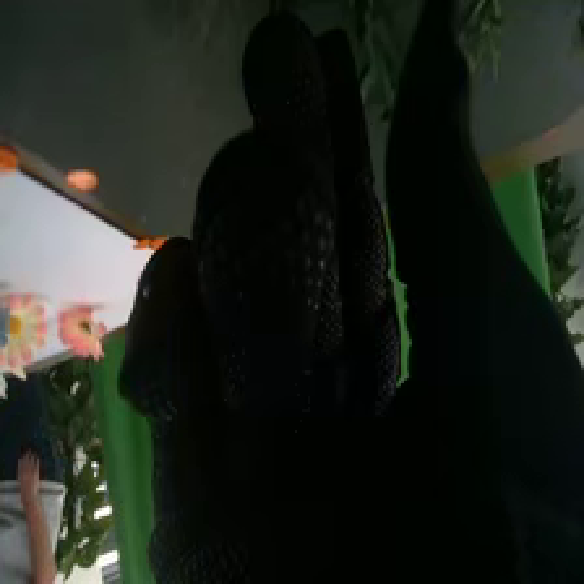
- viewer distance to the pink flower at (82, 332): 29.7 cm
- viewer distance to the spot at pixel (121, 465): 127.1 cm
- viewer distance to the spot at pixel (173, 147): 14.7 cm
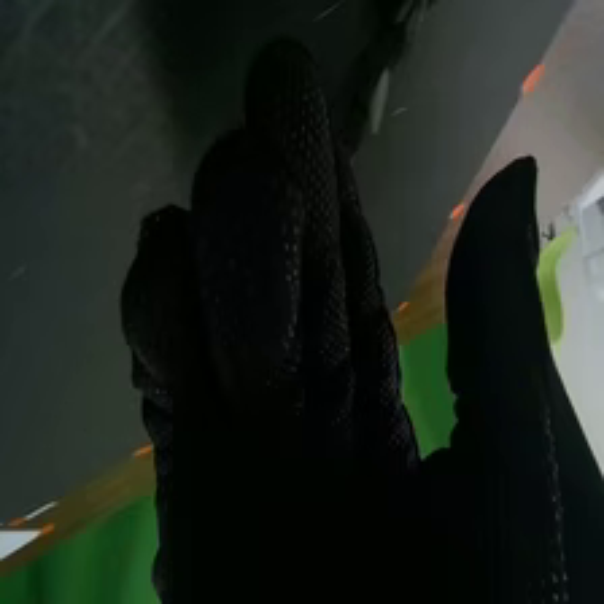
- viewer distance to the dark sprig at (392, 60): 13.5 cm
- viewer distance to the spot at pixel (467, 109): 18.0 cm
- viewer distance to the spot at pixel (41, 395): 18.0 cm
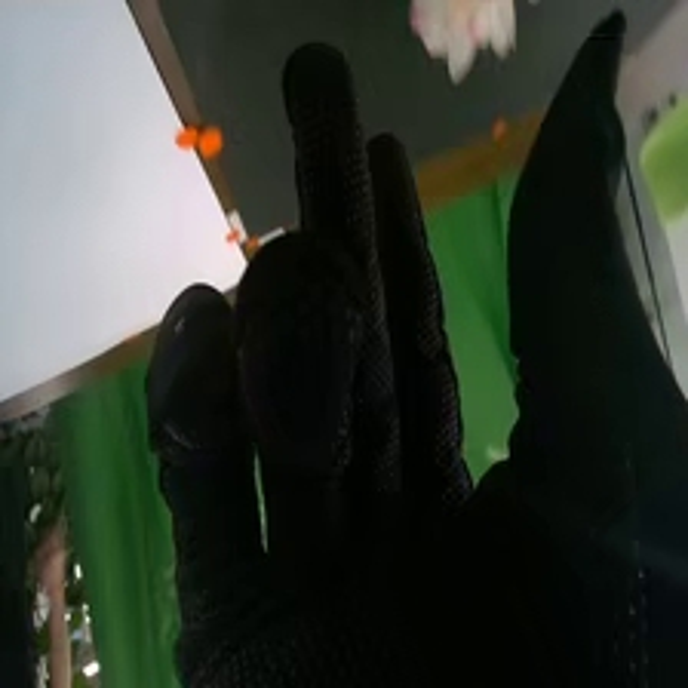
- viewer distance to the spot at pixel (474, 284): 130.7 cm
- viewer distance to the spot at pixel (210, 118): 19.7 cm
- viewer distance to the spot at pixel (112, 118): 17.0 cm
